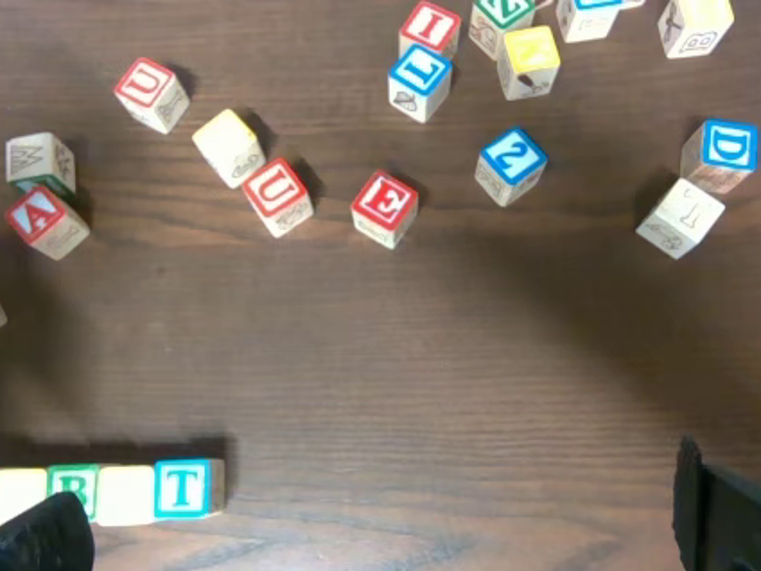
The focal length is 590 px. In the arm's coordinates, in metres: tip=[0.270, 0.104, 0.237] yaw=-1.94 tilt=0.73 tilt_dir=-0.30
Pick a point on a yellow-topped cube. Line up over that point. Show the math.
Yellow-topped cube: at (526, 65)
Going straight down, the gripper lands at: (398, 509)
Error right in the image ≈ 0.082 m
Error up in the image ≈ 0.264 m
Image right, in the arm's axes = (cos(yaw), sin(yaw)) = (cos(-1.94), sin(-1.94)) = (-0.361, -0.933)
Image up, in the arm's axes = (-sin(yaw), cos(yaw)) = (0.933, -0.361)
Move = error right · image right + error up · image up = 0.082 · (-0.361, -0.933) + 0.264 · (0.933, -0.361) = (0.217, -0.172) m
New position = tip + move = (0.270, 0.104) + (0.217, -0.172) = (0.487, -0.068) m
Distance to move = √(0.217² + (-0.172)²) = 0.277 m
Lined up already (within 0.02 m)? 0.277 ≥ 0.02, so no
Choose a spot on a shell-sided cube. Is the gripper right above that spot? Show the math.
Shell-sided cube: at (43, 218)
Going straight down, the gripper lands at: (398, 509)
Error right in the image ≈ -0.212 m
Error up in the image ≈ 0.166 m
Image right, in the arm's axes = (cos(yaw), sin(yaw)) = (cos(-1.94), sin(-1.94)) = (-0.361, -0.933)
Image up, in the arm's axes = (-sin(yaw), cos(yaw)) = (0.933, -0.361)
Move = error right · image right + error up · image up = -0.212 · (-0.361, -0.933) + 0.166 · (0.933, -0.361) = (0.231, 0.138) m
New position = tip + move = (0.270, 0.104) + (0.231, 0.138) = (0.501, 0.242) m
Distance to move = √(0.231² + 0.138²) = 0.269 m
Lined up (within 0.02 m)? 0.269 ≥ 0.02, so no
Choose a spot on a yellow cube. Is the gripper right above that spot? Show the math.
Yellow cube: at (20, 483)
Going straight down, the gripper lands at: (398, 509)
Error right in the image ≈ -0.203 m
Error up in the image ≈ 0.010 m
Image right, in the arm's axes = (cos(yaw), sin(yaw)) = (cos(-1.94), sin(-1.94)) = (-0.361, -0.933)
Image up, in the arm's axes = (-sin(yaw), cos(yaw)) = (0.933, -0.361)
Move = error right · image right + error up · image up = -0.203 · (-0.361, -0.933) + 0.010 · (0.933, -0.361) = (0.083, 0.186) m
New position = tip + move = (0.270, 0.104) + (0.083, 0.186) = (0.353, 0.290) m
Distance to move = √(0.083² + 0.186²) = 0.204 m
Lined up (within 0.02 m)? 0.204 ≥ 0.02, so no
